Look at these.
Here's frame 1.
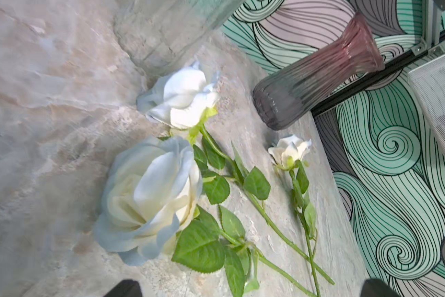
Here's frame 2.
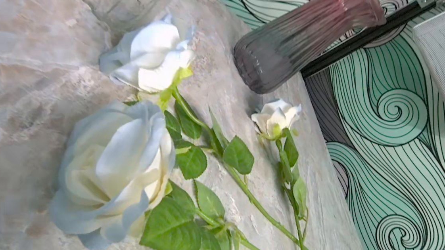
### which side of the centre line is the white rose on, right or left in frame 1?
left

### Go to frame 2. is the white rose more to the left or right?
left

